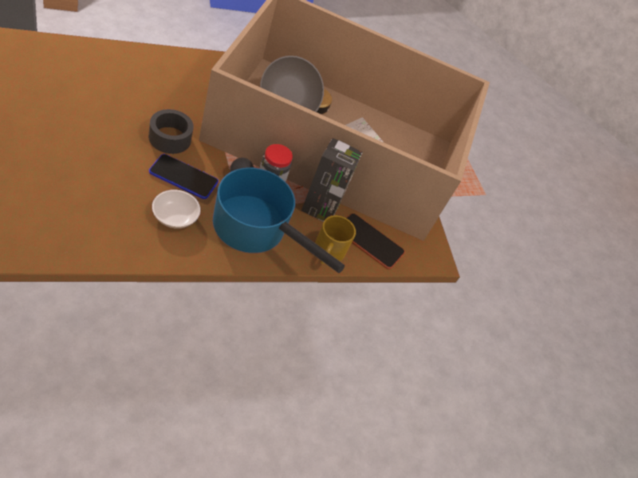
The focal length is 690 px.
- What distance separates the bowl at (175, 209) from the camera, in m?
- 1.53 m.
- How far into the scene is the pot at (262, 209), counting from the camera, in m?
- 1.59 m.
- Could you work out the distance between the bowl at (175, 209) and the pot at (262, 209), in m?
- 0.20 m.
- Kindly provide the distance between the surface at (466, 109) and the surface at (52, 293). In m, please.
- 1.49 m.
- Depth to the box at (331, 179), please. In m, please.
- 1.52 m.
